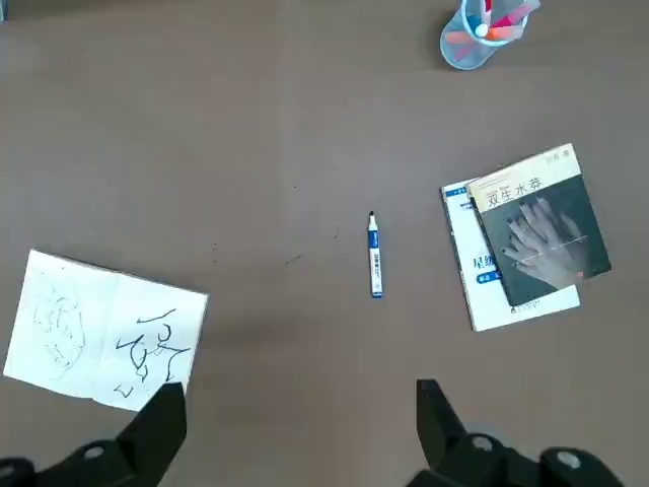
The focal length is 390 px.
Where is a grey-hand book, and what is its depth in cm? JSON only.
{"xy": [544, 238], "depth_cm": 60.1}
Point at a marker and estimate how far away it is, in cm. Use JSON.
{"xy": [375, 256], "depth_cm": 61.7}
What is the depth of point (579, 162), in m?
0.62
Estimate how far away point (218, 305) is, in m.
0.63
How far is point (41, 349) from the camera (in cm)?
62.5
